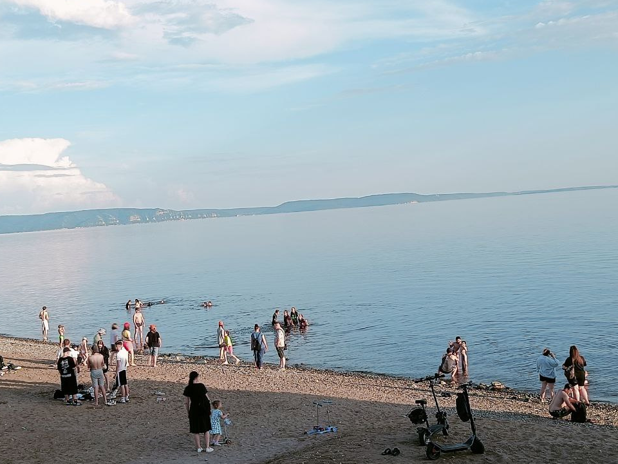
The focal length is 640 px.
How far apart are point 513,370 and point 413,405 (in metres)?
8.05

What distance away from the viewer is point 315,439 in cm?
1379

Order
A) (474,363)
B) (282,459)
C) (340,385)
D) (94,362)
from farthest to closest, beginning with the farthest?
1. (474,363)
2. (340,385)
3. (94,362)
4. (282,459)

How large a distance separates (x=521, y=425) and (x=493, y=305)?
2726 cm

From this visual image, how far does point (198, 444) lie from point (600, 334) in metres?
23.3

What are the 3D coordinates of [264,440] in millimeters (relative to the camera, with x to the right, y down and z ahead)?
(-985, 4572, 14016)

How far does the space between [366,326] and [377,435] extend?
23.9 m

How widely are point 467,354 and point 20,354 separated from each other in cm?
1953

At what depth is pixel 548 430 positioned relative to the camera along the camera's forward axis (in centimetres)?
1378

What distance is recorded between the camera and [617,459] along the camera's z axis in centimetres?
1162

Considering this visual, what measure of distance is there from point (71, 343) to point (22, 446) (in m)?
22.7

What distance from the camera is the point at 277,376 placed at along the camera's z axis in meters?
22.8

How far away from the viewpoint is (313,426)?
1495 cm

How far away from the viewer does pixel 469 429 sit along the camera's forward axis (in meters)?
13.3

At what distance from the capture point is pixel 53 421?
15538 millimetres

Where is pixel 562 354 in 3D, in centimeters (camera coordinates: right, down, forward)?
(1061, 511, 2729)

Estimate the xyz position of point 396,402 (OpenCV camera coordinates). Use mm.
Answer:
(2553, 4970, 18803)

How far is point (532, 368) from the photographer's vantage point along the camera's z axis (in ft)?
81.2

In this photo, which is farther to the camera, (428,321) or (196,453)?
(428,321)

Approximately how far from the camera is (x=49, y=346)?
32.1m

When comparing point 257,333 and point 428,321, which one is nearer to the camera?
point 257,333

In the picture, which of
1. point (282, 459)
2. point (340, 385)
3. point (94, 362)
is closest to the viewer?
point (282, 459)

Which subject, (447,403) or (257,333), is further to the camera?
(257,333)
